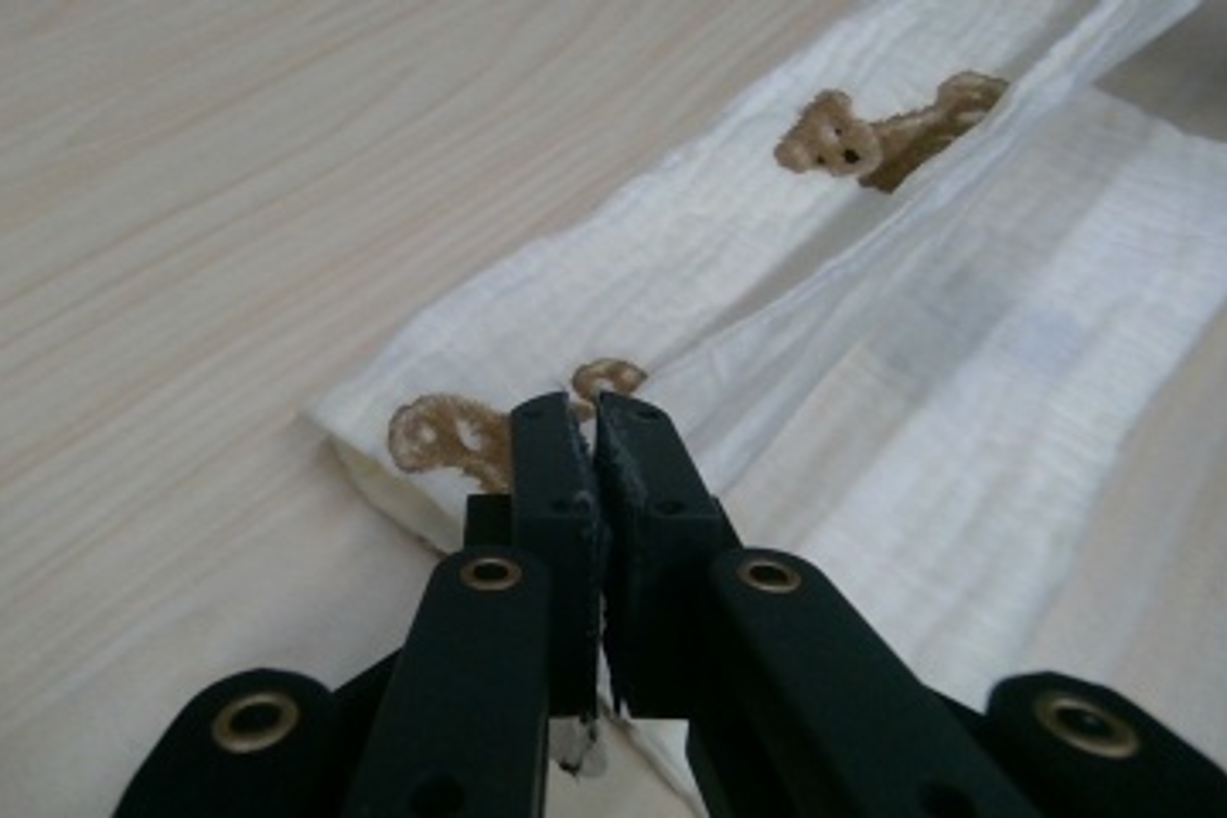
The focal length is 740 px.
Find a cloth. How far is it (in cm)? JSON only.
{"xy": [908, 349], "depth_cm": 20.7}
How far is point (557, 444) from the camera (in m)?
0.096
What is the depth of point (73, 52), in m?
0.267
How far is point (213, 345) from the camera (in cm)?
20.0
